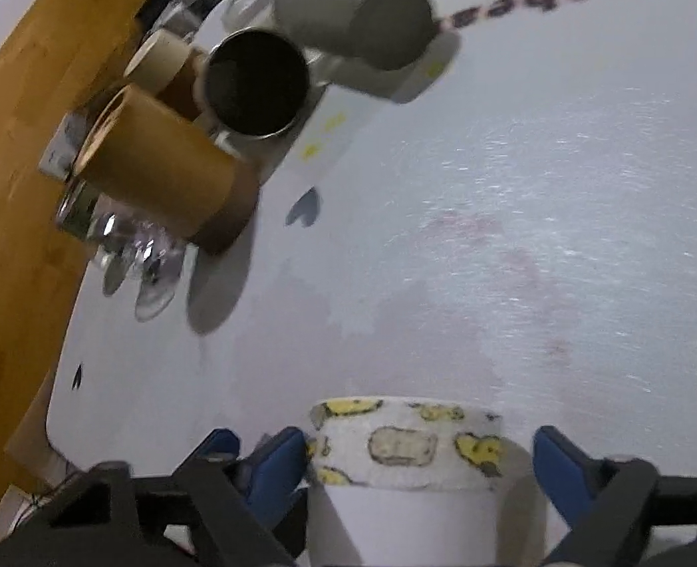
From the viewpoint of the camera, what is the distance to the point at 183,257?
0.40 metres

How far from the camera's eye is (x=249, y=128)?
353 mm

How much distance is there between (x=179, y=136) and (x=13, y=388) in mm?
1025

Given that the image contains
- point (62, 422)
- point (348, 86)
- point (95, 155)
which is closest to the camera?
point (95, 155)

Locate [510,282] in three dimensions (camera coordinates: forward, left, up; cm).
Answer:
(19.4, -6.6, 0.1)

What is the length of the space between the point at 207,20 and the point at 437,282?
744 millimetres

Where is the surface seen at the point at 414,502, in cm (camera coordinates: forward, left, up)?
(11.2, -1.5, -5.3)

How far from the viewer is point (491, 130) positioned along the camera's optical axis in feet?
0.76

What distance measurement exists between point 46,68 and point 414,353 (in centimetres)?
130.6

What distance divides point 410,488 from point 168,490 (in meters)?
0.06

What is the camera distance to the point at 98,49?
3.703 feet

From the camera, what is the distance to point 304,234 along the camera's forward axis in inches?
11.69

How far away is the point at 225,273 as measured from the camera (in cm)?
34.1

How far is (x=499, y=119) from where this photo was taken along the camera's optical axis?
0.23m

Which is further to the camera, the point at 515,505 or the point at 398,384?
the point at 398,384

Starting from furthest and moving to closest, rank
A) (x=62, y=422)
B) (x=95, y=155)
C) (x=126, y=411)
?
(x=62, y=422)
(x=126, y=411)
(x=95, y=155)

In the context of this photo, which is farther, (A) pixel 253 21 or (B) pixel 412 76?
(A) pixel 253 21

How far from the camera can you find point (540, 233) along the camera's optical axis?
193 mm

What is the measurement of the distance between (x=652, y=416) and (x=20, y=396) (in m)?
1.25

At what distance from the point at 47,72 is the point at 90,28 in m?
0.18

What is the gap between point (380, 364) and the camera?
0.22 meters

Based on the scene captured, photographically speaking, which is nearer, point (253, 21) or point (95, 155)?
point (95, 155)

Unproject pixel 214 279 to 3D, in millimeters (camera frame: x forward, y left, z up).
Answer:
(348, 97, 4)
